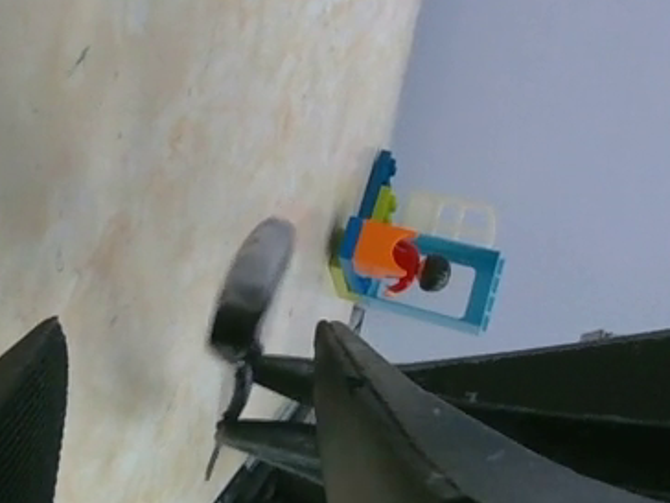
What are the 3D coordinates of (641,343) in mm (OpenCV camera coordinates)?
(54, 17, 156)

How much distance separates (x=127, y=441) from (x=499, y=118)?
0.591 metres

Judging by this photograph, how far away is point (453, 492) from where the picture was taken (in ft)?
0.247

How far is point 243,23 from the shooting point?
0.293 meters

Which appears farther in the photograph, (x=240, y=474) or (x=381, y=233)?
(x=381, y=233)

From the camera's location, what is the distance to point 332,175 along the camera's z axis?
0.535m

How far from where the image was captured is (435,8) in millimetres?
780

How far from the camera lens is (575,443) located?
158 millimetres

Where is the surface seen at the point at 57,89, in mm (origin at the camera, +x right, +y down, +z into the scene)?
(-65, -38, 178)

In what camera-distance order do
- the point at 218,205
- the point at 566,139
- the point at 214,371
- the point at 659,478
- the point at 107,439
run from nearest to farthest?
1. the point at 659,478
2. the point at 107,439
3. the point at 218,205
4. the point at 214,371
5. the point at 566,139

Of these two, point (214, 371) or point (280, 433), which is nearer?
point (280, 433)

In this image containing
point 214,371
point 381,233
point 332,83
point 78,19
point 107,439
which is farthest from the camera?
point 381,233

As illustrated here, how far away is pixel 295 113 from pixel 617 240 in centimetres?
48.3

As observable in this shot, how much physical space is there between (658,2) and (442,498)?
76.5 cm

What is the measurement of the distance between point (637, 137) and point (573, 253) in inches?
4.67

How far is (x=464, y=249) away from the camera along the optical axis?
0.657 metres

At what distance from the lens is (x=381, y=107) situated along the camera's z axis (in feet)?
2.180

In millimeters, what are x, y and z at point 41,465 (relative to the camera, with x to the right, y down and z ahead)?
(-43, 31, 111)

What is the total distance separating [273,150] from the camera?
375 mm

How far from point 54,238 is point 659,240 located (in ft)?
2.271

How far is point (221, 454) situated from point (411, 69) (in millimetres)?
486

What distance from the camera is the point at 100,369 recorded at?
24.1 centimetres

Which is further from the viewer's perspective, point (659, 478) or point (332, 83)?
point (332, 83)
